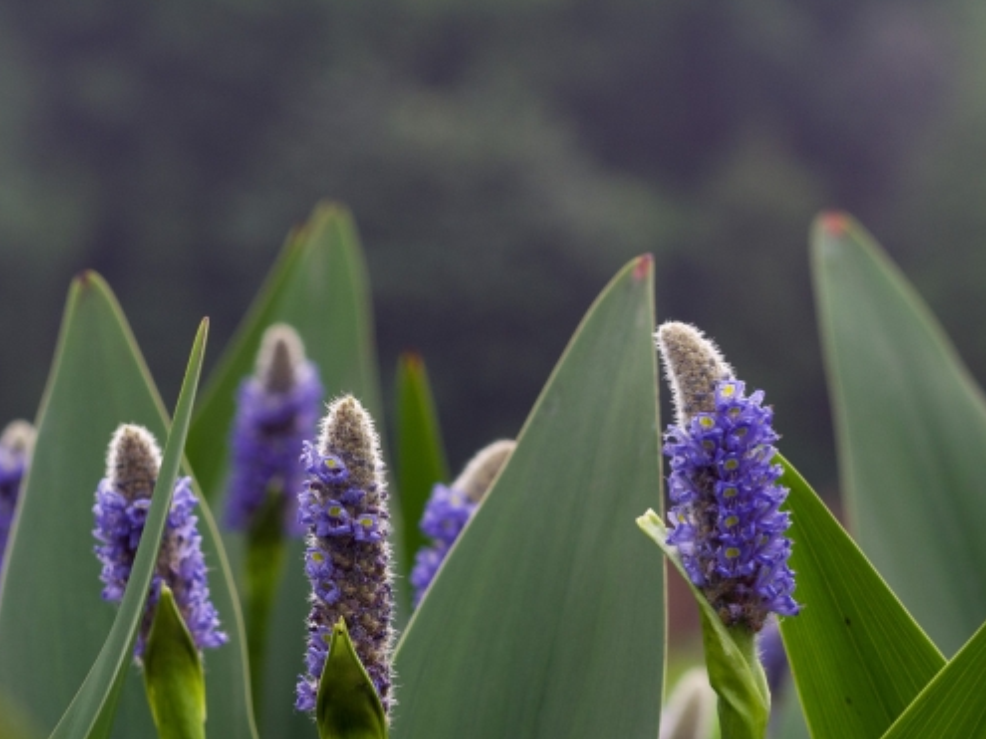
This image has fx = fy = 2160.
1. the camera and the pickerelweed flower @ x=347, y=546 more than 20 cm apart?
yes
2. What distance is the green flower stalk @ x=730, y=562 from the camera at?
Maybe 50.4 cm.
3. How far from the green flower stalk @ x=730, y=562 is the green leaf @ x=82, y=622?
Somewhere around 23.1 cm.
4. Could you estimate how far the green leaf @ x=82, y=622 is from the camera?
Depth: 65.7 cm.
5. Less than 100 cm from the camera: is that where pixel x=433, y=628 is?
yes
6. depth from camera for pixel x=580, y=644
That's 56.1 cm.
